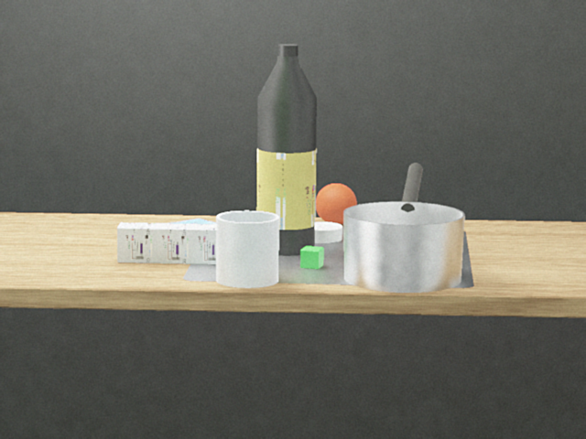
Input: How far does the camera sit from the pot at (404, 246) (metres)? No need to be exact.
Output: 2.4
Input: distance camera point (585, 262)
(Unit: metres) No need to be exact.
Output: 2.6
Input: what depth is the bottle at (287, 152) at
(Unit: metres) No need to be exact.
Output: 2.6
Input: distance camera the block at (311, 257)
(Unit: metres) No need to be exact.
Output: 2.6
